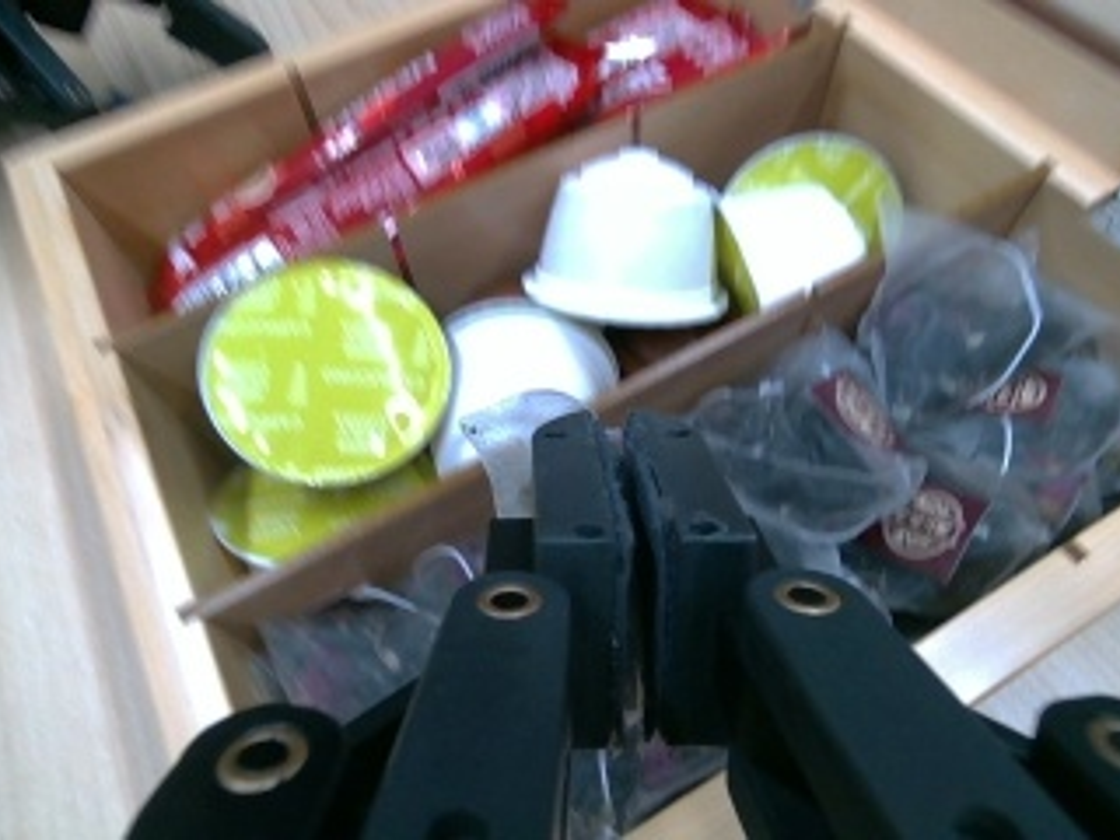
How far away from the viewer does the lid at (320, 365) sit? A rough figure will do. 17 centimeters
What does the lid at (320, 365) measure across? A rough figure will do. 5 centimeters
